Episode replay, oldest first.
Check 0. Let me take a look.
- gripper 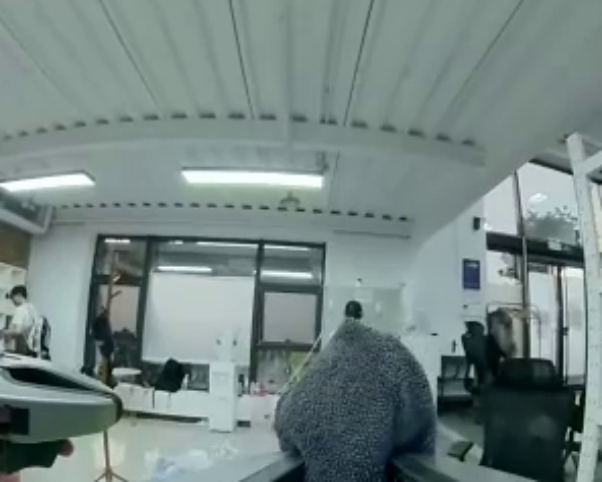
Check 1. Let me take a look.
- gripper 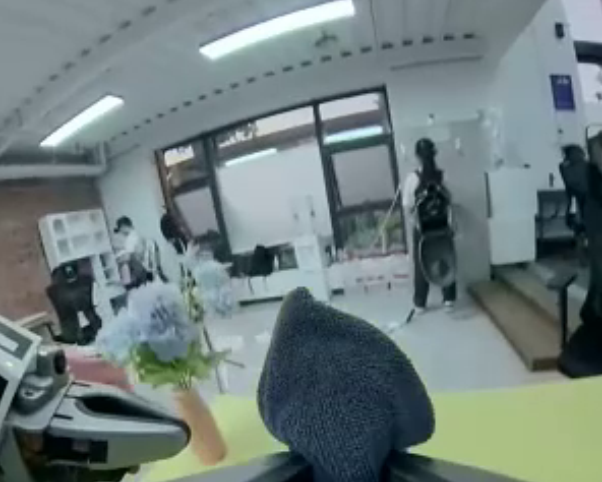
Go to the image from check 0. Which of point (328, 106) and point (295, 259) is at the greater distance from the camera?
Point (295, 259), I'd say.
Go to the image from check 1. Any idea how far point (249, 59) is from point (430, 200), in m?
2.55 m or so.
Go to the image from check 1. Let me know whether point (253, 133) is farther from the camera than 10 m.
no
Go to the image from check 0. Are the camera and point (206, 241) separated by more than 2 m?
yes
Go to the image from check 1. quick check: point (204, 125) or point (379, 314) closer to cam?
Point (379, 314) is nearer.
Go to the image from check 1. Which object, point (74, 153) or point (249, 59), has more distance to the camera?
Point (74, 153) is further away.
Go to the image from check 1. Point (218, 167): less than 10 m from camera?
yes
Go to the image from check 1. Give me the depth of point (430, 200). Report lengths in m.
2.56 m.
